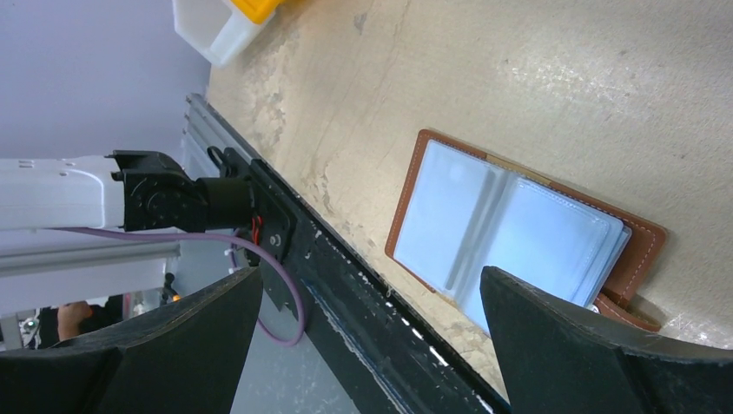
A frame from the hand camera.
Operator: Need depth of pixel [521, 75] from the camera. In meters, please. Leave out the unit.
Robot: 0.216
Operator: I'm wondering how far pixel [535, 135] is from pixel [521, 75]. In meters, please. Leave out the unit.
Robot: 0.036
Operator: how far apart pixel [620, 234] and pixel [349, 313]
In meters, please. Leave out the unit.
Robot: 0.237
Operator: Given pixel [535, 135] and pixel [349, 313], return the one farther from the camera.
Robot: pixel [349, 313]
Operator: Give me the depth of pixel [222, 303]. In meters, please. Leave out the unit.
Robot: 0.109
